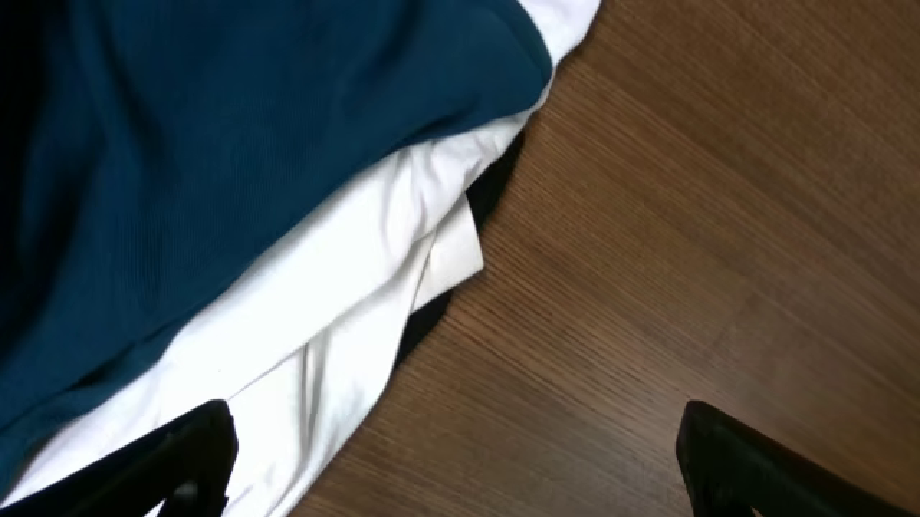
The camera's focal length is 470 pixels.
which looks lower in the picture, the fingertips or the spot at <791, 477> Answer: The spot at <791, 477> is lower in the picture.
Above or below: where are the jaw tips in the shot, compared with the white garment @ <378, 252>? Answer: The jaw tips appear below the white garment @ <378, 252> in the shot.
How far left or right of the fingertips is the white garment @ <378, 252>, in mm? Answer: For the white garment @ <378, 252>: 29 mm to the left.
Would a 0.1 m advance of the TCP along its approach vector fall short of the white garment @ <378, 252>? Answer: No.
